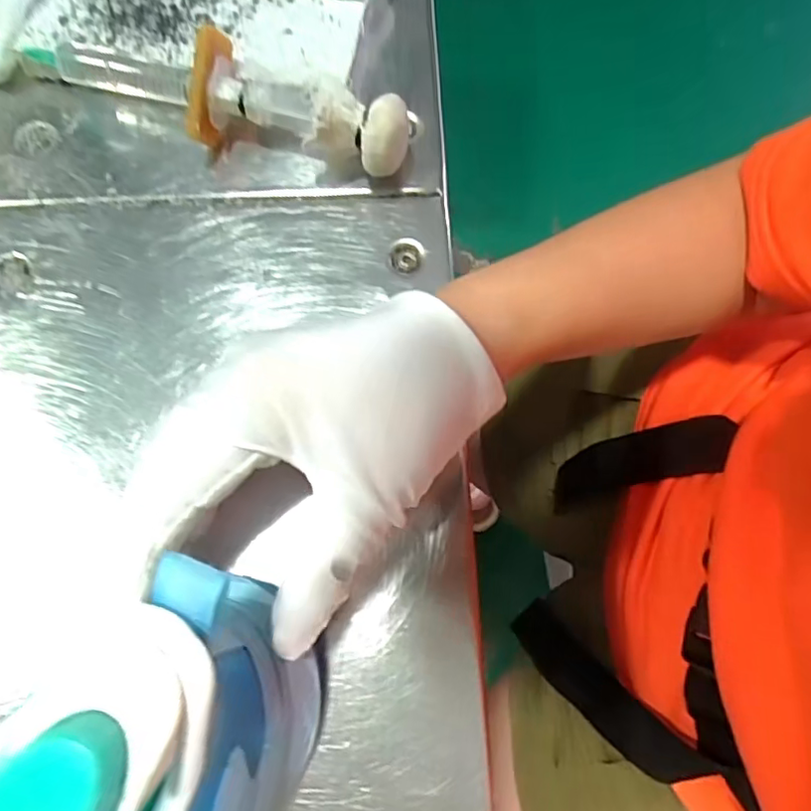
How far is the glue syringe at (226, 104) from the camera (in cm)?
27.8
